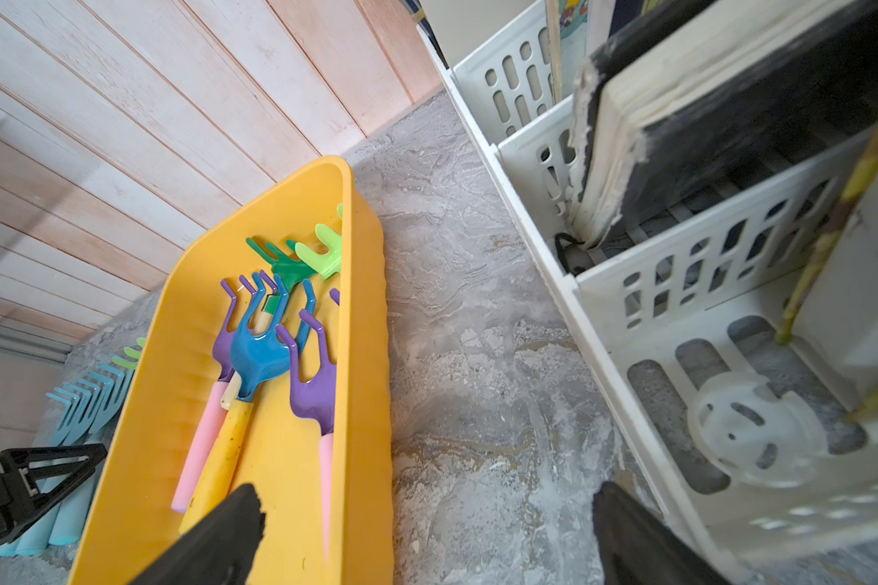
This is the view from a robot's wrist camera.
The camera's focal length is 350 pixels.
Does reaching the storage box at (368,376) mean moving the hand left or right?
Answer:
left
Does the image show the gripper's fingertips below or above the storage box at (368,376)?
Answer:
below
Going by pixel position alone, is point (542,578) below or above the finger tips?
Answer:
below
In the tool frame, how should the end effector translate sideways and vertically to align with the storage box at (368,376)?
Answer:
left 41 mm, down 43 mm
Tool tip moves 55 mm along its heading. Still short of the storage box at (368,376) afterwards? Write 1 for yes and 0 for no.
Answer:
1
